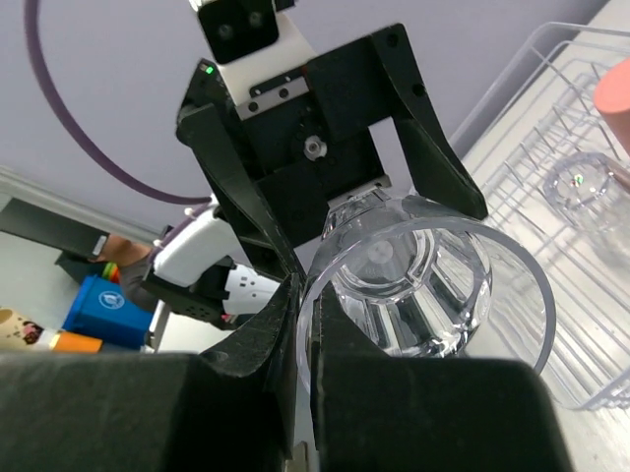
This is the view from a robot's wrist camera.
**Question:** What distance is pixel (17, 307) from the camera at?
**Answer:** approx. 97.6 in

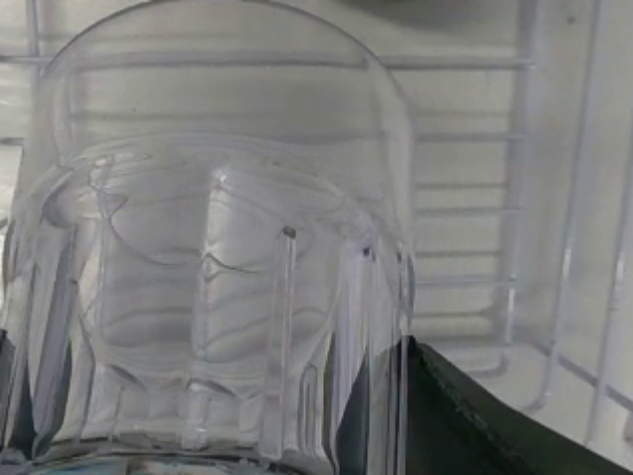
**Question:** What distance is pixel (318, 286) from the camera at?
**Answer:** approx. 4.4 in

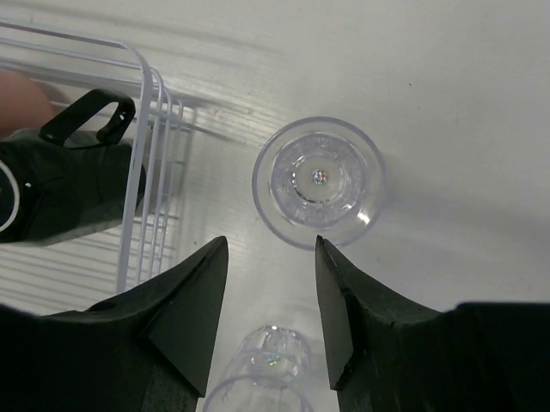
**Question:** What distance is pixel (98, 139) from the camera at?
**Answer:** approx. 10.2 in

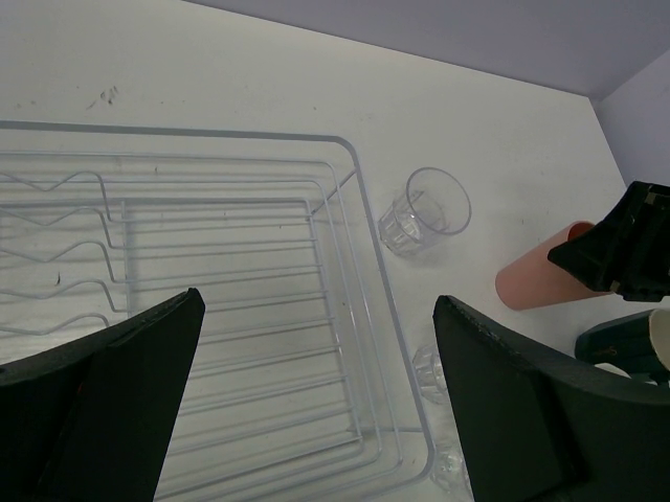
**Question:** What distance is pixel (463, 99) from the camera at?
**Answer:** approx. 26.5 in

